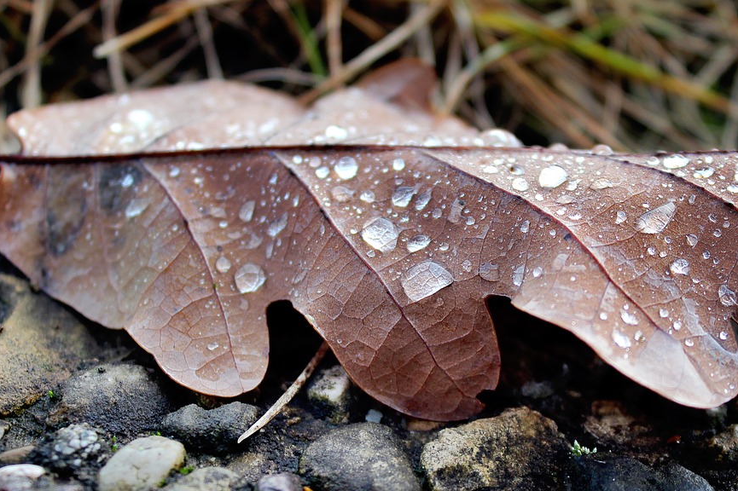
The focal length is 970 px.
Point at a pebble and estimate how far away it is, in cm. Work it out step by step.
Location: (492, 453)
Endpoints: (423, 470), (560, 436)
Size in pixels = sqrt((560 - 423)**2 + (470 - 436)**2) = 141 px
Physical size ~ 1.4 cm
Depth = focal length * physical size / size in pixels = 970 * 1.4 / 141 = 9.6 cm
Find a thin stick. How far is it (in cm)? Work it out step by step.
Location: (287, 393)
Endpoints: (241, 441), (328, 345)
Size in pixels = sqrt((328 - 241)**2 + (441 - 345)**2) = 130 px
Physical size ~ 1.3 cm
Depth = focal length * physical size / size in pixels = 970 * 1.3 / 130 = 9.7 cm
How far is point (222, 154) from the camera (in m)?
0.108
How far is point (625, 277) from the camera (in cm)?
9.3
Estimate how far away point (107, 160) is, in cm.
11.0
